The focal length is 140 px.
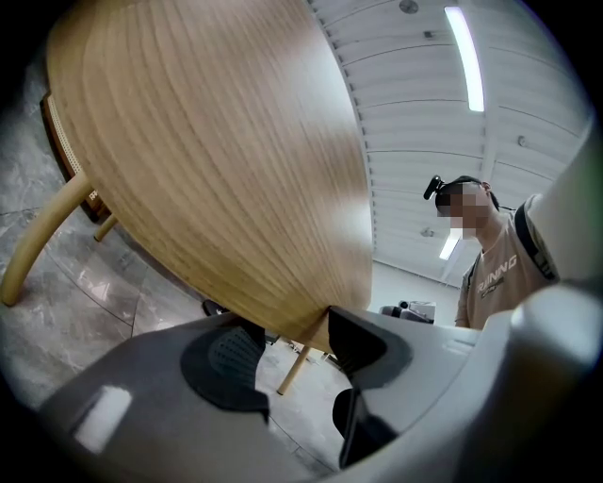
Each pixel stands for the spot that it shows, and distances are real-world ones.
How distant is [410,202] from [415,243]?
3.613ft

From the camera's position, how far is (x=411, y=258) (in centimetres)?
307.3

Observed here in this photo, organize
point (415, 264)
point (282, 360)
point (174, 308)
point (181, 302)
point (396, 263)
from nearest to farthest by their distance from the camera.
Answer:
point (174, 308) < point (181, 302) < point (282, 360) < point (415, 264) < point (396, 263)

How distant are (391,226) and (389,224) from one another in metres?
0.065

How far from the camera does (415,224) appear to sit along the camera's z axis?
8.013 ft

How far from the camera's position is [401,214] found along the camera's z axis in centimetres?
254.8

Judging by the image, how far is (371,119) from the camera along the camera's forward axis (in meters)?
1.695

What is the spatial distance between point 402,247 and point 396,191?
1557 millimetres

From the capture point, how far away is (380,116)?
62.31 inches

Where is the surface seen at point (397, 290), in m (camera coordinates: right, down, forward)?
(2.434, 1.255, 2.971)

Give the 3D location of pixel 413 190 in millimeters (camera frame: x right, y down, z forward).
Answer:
(2055, -875, 2058)

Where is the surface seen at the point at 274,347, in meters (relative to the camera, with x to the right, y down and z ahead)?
(-0.210, 0.981, 1.093)

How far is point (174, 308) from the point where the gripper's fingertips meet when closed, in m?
0.805

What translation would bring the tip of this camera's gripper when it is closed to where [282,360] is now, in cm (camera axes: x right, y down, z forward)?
(-13.7, 94.2, 84.0)

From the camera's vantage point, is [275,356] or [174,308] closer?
[174,308]

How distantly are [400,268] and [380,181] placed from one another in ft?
8.211

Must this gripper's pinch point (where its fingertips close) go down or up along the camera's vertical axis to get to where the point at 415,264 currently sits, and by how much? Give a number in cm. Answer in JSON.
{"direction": "down", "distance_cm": 62.1}

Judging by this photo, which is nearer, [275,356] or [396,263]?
[275,356]

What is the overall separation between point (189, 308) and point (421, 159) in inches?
124.70

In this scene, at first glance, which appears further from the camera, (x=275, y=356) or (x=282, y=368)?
(x=275, y=356)

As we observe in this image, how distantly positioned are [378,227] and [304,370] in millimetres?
3243

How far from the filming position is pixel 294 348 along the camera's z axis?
4.475 feet

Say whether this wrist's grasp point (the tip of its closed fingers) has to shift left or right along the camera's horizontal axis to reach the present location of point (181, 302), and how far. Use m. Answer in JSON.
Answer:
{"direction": "left", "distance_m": 0.661}

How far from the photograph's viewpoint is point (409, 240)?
2801mm

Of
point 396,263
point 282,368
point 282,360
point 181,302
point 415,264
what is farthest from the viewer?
point 396,263

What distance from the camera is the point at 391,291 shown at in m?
3.006

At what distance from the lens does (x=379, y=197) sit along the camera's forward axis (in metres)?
2.649
